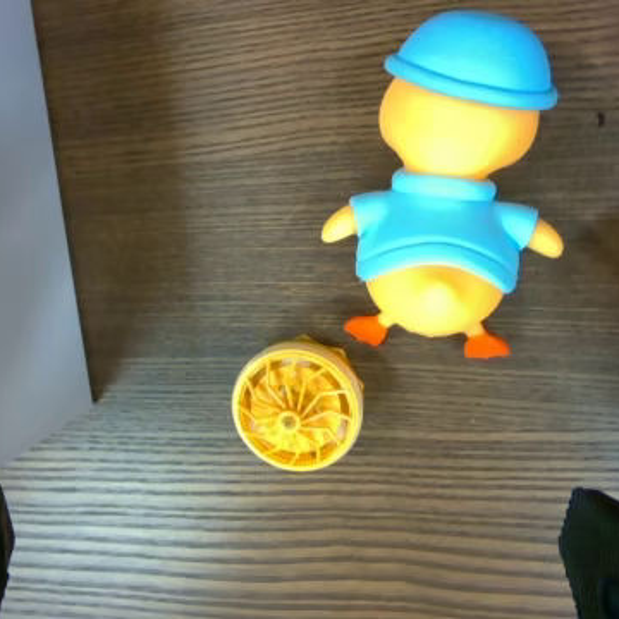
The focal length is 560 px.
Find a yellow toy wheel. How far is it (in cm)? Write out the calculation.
Position in the image: (298, 401)
Endpoints: (232, 404), (361, 404)
Size in the image = 361 - 232 = 129 px
True size ~ 5.1 cm
Depth = focal length * true size / size in the image = 560 * 5.1 / 129 = 22.1 cm
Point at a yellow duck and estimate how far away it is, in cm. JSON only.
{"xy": [442, 238], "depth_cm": 17.4}
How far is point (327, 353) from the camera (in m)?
0.218
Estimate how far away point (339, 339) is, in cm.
23.2
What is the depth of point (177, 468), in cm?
25.8
